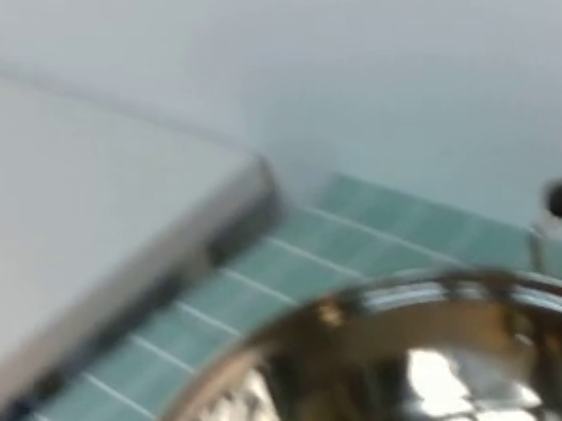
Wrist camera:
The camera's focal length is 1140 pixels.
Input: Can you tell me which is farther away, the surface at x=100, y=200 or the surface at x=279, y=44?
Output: The surface at x=100, y=200.
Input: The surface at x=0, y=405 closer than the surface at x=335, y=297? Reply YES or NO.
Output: NO.
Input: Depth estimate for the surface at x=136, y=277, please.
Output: About 86 centimetres.
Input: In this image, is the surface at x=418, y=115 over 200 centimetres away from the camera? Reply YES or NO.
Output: NO.
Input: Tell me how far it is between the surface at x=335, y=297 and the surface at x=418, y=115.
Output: About 25 centimetres.
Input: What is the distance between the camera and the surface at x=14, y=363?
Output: About 80 centimetres.
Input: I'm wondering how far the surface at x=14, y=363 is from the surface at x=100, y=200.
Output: About 17 centimetres.
